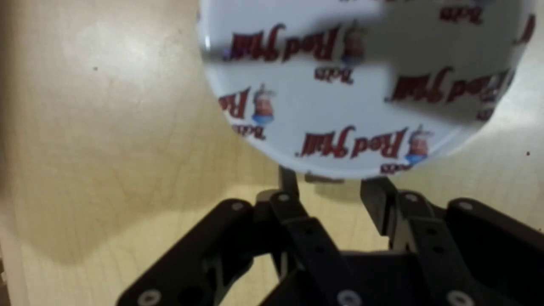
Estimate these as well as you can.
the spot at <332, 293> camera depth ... 2.8 inches
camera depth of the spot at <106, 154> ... 8.0 inches
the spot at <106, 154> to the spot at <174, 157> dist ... 1.8 inches
